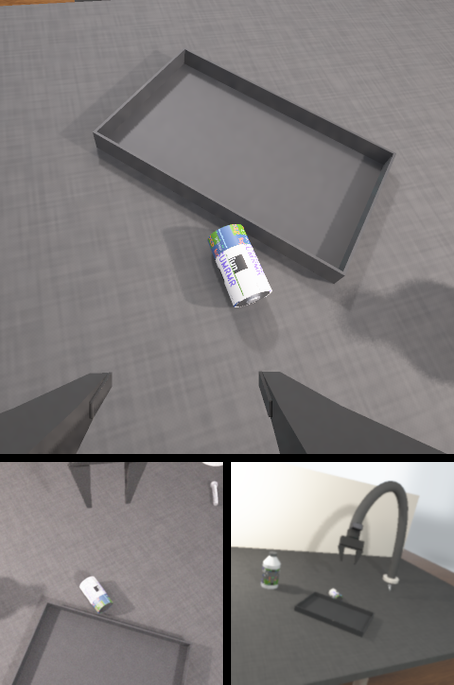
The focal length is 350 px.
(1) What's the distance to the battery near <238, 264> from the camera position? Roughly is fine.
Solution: approx. 277 millimeters
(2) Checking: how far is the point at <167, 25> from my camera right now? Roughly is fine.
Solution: approx. 452 millimeters
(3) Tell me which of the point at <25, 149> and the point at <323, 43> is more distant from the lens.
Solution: the point at <323, 43>
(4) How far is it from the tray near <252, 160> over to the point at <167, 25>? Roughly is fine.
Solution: approx. 234 millimeters
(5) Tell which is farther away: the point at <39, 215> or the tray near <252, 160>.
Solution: the tray near <252, 160>
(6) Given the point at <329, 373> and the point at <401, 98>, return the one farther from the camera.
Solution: the point at <401, 98>
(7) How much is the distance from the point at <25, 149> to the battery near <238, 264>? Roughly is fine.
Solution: approx. 237 millimeters
